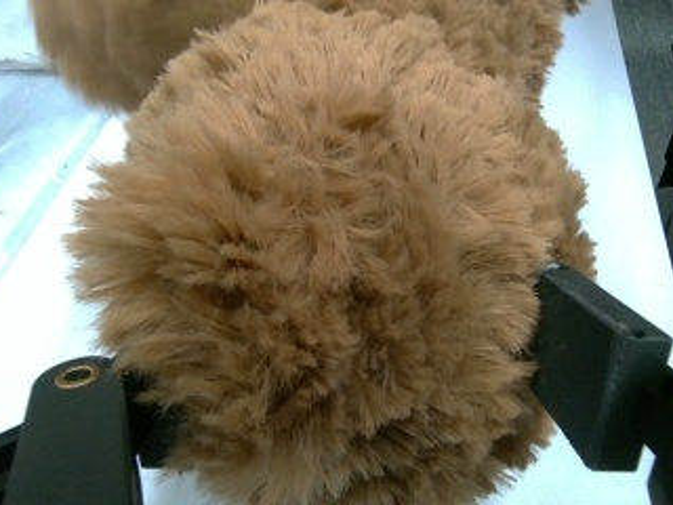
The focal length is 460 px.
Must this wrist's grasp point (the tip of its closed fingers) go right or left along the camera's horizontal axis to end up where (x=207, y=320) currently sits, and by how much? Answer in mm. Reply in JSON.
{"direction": "left", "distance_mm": 27}

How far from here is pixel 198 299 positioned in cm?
6.7

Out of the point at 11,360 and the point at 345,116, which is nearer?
the point at 345,116

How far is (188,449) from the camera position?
0.070 metres

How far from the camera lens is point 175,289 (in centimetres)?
6.7

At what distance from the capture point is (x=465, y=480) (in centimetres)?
8.3

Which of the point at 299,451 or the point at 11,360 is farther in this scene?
the point at 11,360

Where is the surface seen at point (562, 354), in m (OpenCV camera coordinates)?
(0.039, 0.018, 0.079)

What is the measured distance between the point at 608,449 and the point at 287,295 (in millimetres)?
56

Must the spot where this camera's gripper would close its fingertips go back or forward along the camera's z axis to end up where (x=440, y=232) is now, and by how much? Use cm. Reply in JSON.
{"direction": "back", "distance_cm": 4.1}

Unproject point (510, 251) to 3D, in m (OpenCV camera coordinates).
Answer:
(0.029, 0.000, 0.078)

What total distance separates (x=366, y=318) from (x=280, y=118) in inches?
1.33

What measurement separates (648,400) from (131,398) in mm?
77

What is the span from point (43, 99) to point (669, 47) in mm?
1540

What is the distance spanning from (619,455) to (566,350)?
0.017m

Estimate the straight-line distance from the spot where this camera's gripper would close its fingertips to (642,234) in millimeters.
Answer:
153

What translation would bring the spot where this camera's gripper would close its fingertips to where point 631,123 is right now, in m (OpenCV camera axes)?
(0.145, -0.074, 0.123)

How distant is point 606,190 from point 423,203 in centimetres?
18.3

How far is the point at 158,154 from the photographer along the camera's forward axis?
2.76 inches

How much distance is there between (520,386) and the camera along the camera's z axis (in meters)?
0.085

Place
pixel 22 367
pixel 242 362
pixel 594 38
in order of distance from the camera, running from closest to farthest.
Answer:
pixel 242 362
pixel 22 367
pixel 594 38

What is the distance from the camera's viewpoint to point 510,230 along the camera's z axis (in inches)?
3.05

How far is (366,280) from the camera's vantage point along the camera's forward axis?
0.069 m

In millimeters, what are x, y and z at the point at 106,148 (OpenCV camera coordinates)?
(-134, -61, 263)

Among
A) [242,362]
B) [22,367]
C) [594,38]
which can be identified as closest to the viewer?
[242,362]

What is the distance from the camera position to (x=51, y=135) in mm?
273
